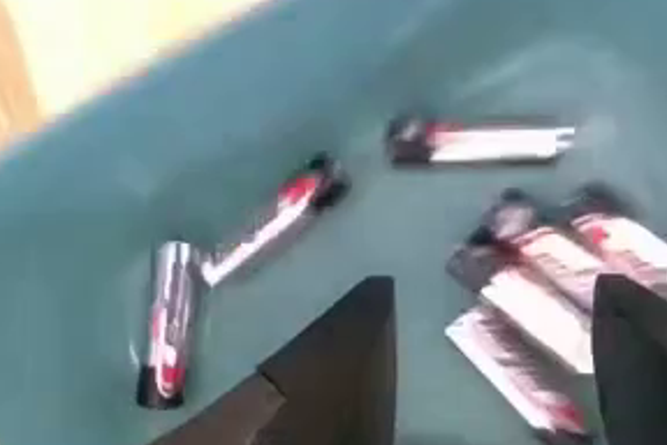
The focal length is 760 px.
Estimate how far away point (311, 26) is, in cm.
15.8
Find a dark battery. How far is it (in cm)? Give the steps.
Location: (179, 260)
Endpoints: (162, 406), (182, 243)
Span in pixels = sqrt((182 - 162)^2 + (406 - 243)^2) = 164 px
Real span: about 4.7 cm
Distance from the camera = focal length * real span / span in pixels = 760 * 4.7 / 164 = 21.8 cm
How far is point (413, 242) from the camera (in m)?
0.215
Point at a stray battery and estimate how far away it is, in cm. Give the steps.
Location: (318, 186)
Endpoints: (209, 284), (339, 168)
Span in pixels = sqrt((339 - 209)^2 + (284 - 168)^2) = 174 px
Real span: about 5.3 cm
Distance from the camera = focal length * real span / span in pixels = 760 * 5.3 / 174 = 23.1 cm
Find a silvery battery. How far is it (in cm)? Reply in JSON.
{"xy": [626, 244], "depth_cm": 19.6}
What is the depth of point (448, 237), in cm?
21.3
